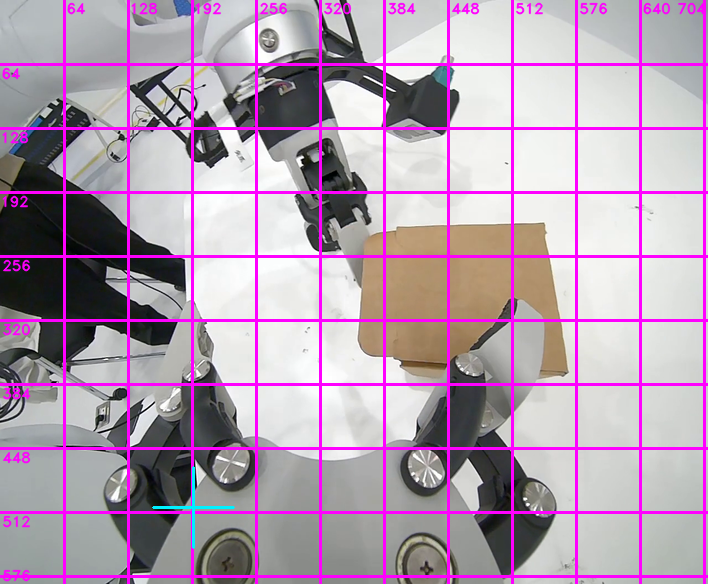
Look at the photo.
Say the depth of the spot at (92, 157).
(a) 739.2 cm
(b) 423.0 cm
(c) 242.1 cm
c
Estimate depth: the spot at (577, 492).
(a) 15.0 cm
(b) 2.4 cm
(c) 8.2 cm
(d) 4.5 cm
a
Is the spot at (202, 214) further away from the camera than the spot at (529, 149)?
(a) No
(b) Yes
b
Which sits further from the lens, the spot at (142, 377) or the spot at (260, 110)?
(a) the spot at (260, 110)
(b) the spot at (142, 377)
b
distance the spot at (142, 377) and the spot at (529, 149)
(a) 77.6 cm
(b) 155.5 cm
b
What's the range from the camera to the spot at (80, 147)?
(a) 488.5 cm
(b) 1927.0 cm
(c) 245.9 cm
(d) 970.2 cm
c
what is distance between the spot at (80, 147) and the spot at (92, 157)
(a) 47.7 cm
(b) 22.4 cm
b
